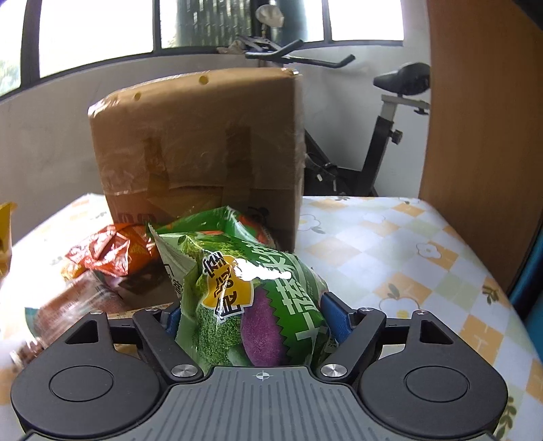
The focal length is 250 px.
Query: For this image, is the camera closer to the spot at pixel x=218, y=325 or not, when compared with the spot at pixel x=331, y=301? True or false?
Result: true
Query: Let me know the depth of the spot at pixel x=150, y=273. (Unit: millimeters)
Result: 263 mm
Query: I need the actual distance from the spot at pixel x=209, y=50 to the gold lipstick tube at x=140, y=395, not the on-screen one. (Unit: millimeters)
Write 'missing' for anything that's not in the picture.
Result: missing
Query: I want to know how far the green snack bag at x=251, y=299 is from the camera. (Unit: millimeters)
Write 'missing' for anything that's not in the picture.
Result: 90 mm
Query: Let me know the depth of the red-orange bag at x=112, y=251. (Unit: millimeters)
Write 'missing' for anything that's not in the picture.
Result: 238 mm
